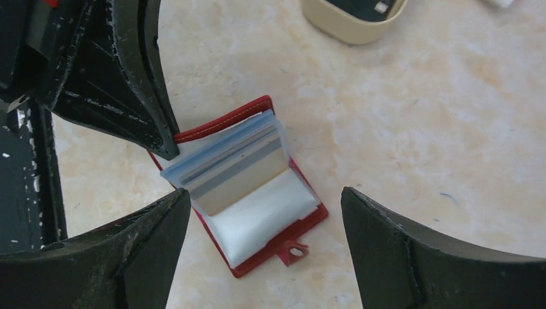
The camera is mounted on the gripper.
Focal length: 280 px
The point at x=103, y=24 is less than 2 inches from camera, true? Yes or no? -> no
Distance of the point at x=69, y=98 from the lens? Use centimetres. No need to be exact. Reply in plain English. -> Measured from the camera, the point at x=69, y=98 is 16 centimetres away.
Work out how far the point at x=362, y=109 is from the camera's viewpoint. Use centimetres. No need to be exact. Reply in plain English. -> The point at x=362, y=109 has a depth from the camera of 29 centimetres.
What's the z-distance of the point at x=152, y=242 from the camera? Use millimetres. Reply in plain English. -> The range from the camera to the point at x=152, y=242 is 102 millimetres.
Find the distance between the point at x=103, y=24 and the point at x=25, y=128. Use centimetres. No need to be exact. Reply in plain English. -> The point at x=103, y=24 and the point at x=25, y=128 sit about 20 centimetres from each other.
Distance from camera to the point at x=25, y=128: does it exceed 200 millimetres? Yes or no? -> yes
